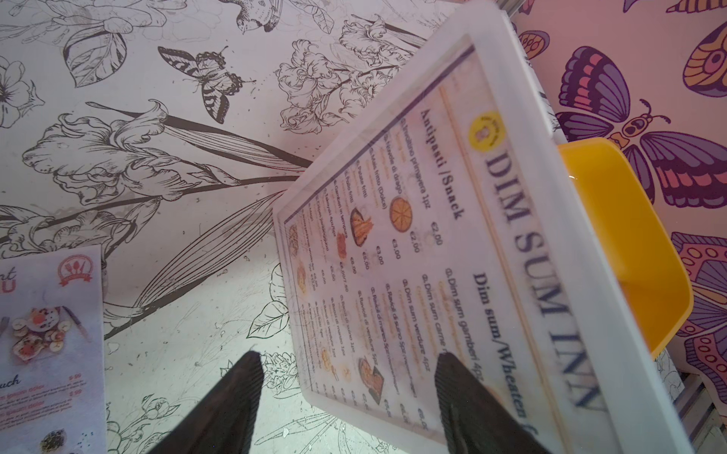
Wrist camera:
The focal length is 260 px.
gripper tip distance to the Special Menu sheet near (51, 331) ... 23.4 centimetres
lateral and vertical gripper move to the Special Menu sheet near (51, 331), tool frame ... left: 21.6 centimetres; down: 6.0 centimetres
